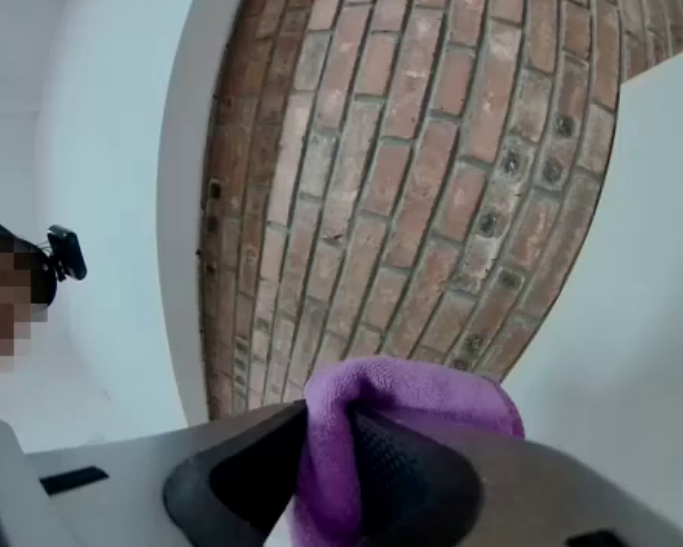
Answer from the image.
<question>Say which is nearer to the lens: the spot at (133,301) or the spot at (341,197).
(A) the spot at (133,301)
(B) the spot at (341,197)</question>
<answer>B</answer>
<question>Find the distance between the spot at (430,236) and the camera.
(A) 160 mm
(B) 352 mm</question>
<answer>B</answer>
<question>How far into the scene is the spot at (423,96), counting from the camera?
(A) 297 mm
(B) 498 mm</question>
<answer>A</answer>
<question>Estimate depth: the spot at (245,119).
(A) 581 mm
(B) 265 mm
(C) 392 mm</question>
<answer>C</answer>
<question>Estimate, in the real 3D scene, the distance from the spot at (341,197) to the spot at (430,236).
(A) 480 mm
(B) 274 mm
(C) 90 mm
(D) 157 mm</question>
<answer>D</answer>
<question>I'd like the distance from the camera to the spot at (227,161).
(A) 932 mm
(B) 431 mm
(C) 4357 mm
(D) 2015 mm</question>
<answer>B</answer>
<question>What's the camera's distance to the spot at (326,328)?
(A) 462 mm
(B) 994 mm</question>
<answer>A</answer>
